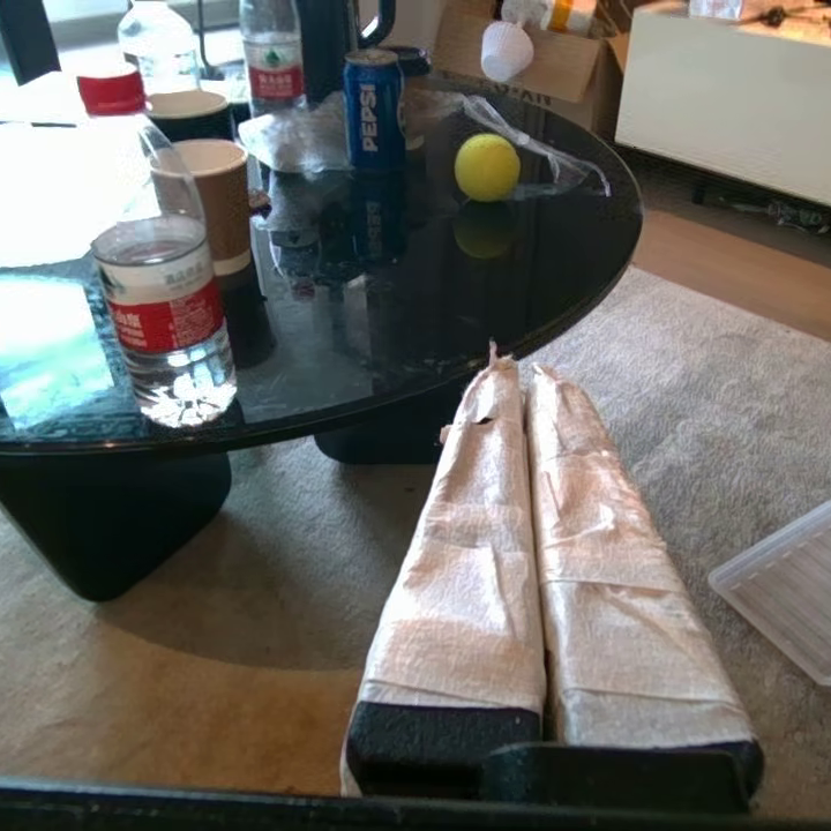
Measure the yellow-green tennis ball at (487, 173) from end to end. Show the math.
True size ≈ 6.7 cm
Edge pixels: (487, 133), (487, 201)
Size in pixels = 201 - 133 = 68 px
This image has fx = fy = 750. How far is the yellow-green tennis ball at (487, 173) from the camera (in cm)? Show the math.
Distance = focal length × true size / size in pixels = 750 × 6.7 / 68 = 73.9 cm
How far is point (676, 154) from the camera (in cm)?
182.0
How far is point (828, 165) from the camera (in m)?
1.592
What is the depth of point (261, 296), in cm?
62.2
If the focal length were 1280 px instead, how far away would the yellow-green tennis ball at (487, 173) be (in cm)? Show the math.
Distance = focal length × true size / size in pixels = 1280 × 6.7 / 68 = 126.1 cm
